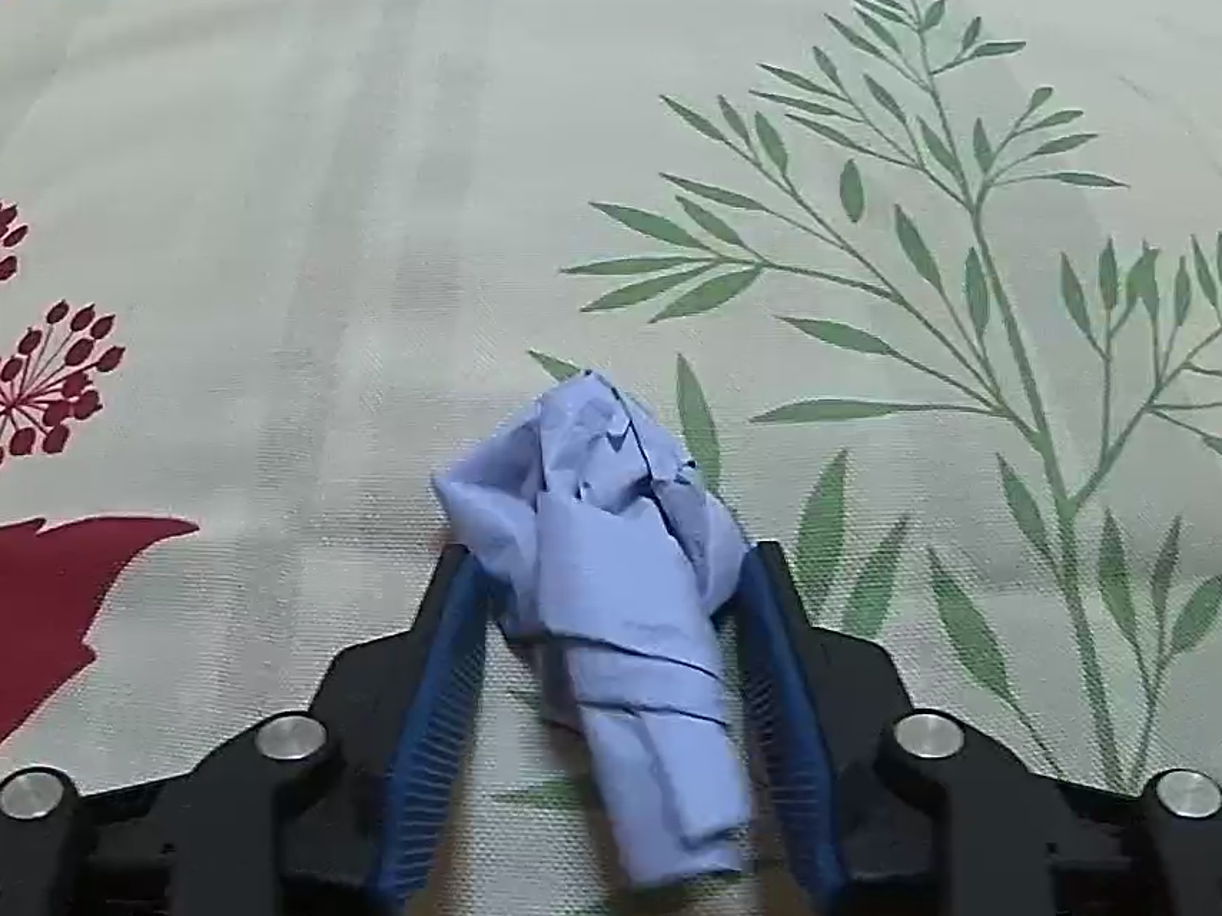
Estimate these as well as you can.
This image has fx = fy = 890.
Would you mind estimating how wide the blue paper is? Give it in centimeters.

About 2.9 centimeters

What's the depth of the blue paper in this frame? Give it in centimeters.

About 11.5 centimeters

